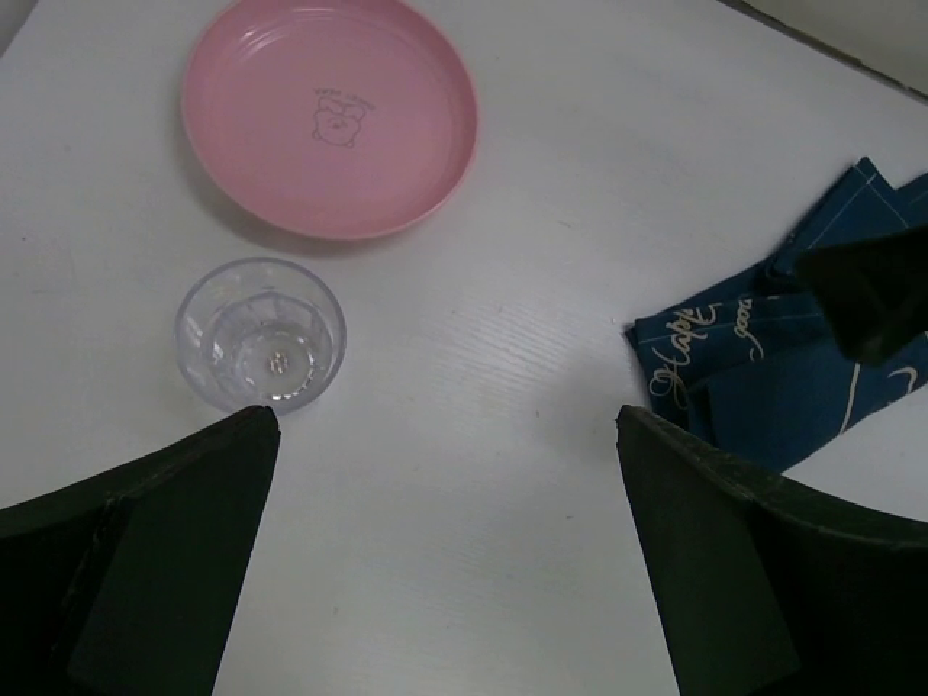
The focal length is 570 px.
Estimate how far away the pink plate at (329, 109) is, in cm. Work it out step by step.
Physical span ~ 20.1 cm
Edge pixels: (184, 119), (477, 119)
Span in pixels = 477 - 184 = 293 px
Distance = focal length * physical span / span in pixels = 570 * 20.1 / 293 = 39.1 cm
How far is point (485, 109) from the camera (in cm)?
43.7
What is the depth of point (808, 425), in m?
0.40
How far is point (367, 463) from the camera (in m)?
0.37
